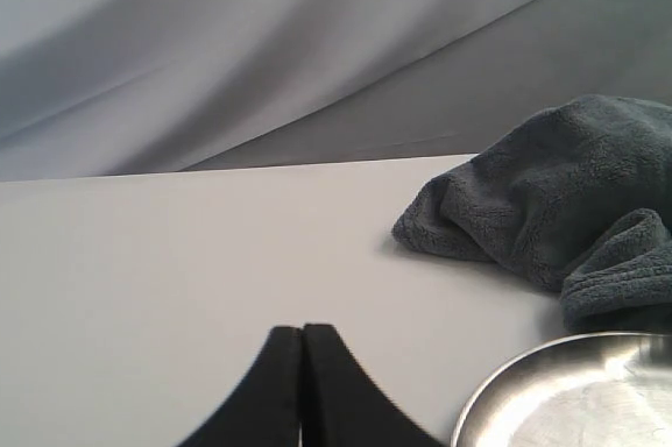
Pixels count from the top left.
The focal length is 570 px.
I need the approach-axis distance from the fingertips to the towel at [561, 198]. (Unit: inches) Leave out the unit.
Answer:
12.1
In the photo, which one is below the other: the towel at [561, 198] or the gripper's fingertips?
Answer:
the gripper's fingertips
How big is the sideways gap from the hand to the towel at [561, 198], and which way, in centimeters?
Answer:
right 19.3
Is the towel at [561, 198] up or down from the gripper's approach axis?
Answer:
down
